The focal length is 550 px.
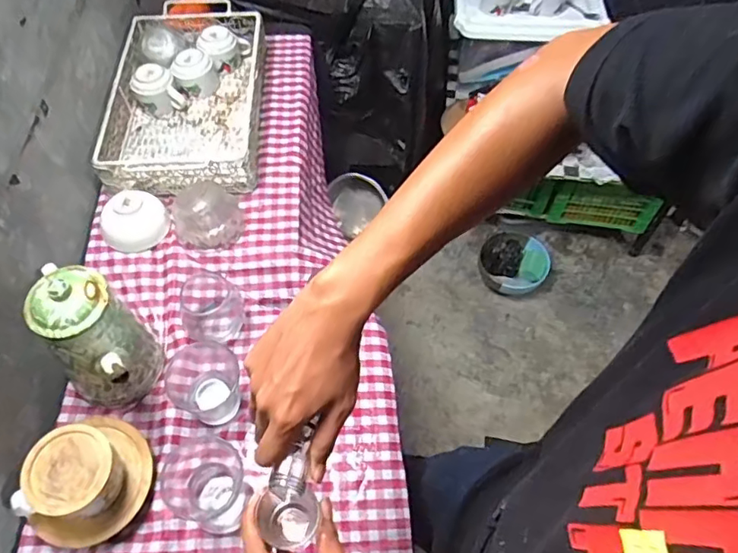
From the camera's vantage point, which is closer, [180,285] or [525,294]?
[180,285]

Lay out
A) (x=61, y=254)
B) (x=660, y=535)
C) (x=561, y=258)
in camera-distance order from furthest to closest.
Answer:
(x=561, y=258) > (x=61, y=254) > (x=660, y=535)

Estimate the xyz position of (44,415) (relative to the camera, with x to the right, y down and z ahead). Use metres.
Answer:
(-0.458, 0.196, 0.745)

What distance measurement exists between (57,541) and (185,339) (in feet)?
0.99

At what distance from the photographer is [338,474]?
72.7 cm

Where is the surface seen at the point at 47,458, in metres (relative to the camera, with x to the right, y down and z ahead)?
(-0.375, 0.212, 0.616)

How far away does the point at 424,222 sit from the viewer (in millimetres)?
393

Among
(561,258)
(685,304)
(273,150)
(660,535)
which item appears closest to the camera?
(660,535)

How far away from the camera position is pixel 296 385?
1.291 ft

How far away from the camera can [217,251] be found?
0.88 m

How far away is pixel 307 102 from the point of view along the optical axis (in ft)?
3.56

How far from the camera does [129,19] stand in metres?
1.09

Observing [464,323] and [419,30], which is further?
[464,323]

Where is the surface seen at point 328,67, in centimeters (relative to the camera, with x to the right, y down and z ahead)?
(-9.6, -49.6, 129.9)

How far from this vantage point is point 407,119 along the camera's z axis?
1.40 meters

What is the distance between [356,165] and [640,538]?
1.40 m

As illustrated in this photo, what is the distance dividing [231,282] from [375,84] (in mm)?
694

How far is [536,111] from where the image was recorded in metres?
0.37

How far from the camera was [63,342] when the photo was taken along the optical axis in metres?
0.63

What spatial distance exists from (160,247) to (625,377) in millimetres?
734

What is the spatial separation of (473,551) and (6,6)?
0.85 m

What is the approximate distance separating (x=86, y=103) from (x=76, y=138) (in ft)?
0.25

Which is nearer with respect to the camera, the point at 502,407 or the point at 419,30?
the point at 419,30
